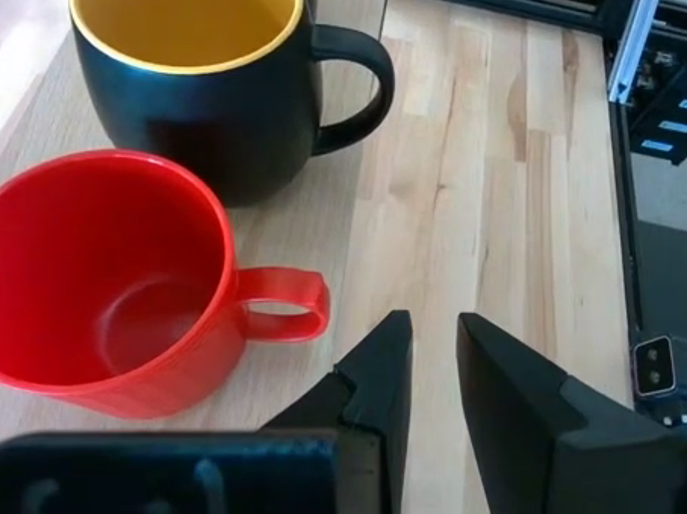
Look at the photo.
> How close are the fingertips to the red cup at (85, 287), distance-wise? (Unit: inches) Roughly is fine.
7
